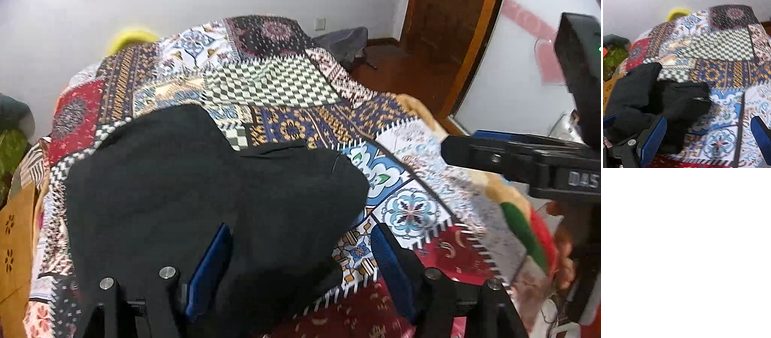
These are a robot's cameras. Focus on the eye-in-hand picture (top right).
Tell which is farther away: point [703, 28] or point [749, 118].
point [703, 28]

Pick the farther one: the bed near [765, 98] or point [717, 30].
point [717, 30]

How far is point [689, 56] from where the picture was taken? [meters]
0.433

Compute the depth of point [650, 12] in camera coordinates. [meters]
1.256

